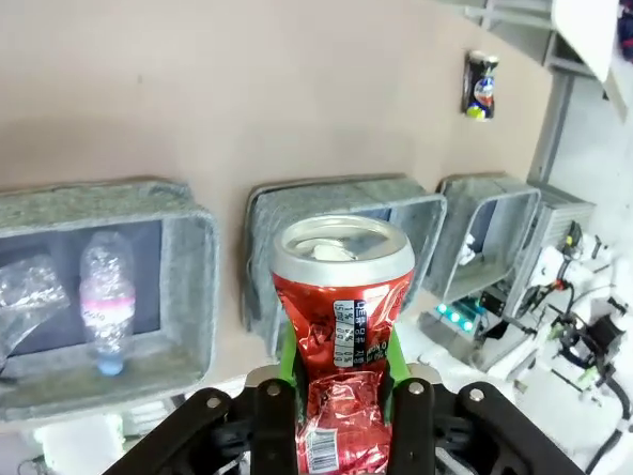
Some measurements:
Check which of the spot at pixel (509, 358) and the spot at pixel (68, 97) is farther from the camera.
spot at pixel (509, 358)
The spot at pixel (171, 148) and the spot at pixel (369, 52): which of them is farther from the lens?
spot at pixel (369, 52)
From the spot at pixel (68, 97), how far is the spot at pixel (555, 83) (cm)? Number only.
343.6
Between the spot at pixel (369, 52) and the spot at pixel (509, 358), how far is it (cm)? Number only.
210.8
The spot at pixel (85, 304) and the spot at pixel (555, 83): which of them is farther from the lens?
spot at pixel (555, 83)
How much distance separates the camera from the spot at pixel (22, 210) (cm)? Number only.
26.2
